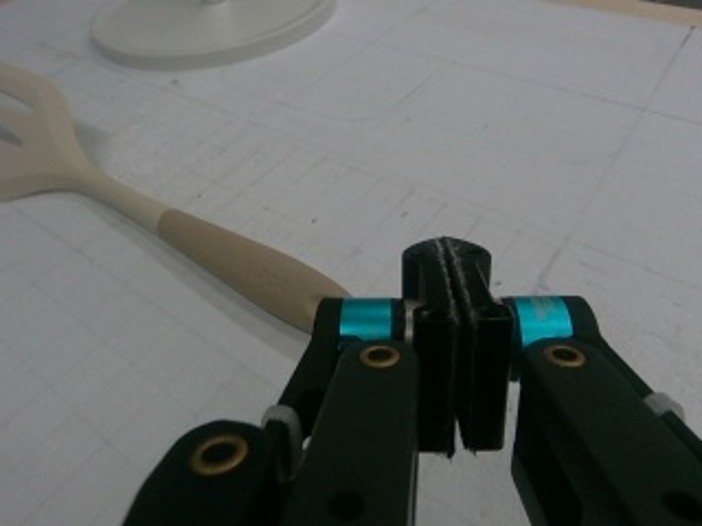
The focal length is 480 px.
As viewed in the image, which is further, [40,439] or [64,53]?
[64,53]

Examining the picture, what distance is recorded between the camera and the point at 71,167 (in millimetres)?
279

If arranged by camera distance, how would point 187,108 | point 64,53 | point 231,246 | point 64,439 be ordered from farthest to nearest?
point 64,53 → point 187,108 → point 231,246 → point 64,439

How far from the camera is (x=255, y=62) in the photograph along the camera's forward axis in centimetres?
36.1

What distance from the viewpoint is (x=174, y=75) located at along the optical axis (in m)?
0.360

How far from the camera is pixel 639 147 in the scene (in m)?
0.244

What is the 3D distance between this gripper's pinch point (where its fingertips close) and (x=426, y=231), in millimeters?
114

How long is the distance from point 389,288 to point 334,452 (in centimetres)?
15.0

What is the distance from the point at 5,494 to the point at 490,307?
17.5 cm

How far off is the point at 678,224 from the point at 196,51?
0.336 m

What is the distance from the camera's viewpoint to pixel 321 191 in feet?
0.823

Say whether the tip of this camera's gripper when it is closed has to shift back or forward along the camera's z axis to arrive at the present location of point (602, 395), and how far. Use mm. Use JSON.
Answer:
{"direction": "back", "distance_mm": 51}

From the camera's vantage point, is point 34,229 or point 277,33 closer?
point 34,229

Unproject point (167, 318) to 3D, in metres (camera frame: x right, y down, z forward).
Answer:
(-0.076, 0.023, 0.207)

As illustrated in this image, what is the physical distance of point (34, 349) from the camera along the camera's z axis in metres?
0.206

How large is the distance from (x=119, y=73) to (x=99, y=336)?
9.90 inches

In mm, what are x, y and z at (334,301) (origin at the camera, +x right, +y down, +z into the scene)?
(-3, 7, 90)

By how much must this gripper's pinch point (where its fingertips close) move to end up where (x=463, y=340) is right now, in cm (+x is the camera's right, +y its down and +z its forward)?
(0.1, 0.7, -3.1)

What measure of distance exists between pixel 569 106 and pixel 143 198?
24.7cm

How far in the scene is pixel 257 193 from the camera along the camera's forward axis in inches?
10.05

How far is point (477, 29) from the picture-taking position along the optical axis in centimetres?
36.0

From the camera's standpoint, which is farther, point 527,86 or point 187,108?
point 187,108

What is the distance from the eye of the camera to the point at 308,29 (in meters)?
0.382

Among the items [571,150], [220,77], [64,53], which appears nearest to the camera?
[571,150]

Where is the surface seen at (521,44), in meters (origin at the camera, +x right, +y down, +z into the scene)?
(0.124, -0.159, 0.335)

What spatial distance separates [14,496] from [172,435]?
0.051 m

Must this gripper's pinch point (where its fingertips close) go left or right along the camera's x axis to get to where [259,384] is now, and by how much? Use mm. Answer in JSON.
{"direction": "left", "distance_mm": 52}
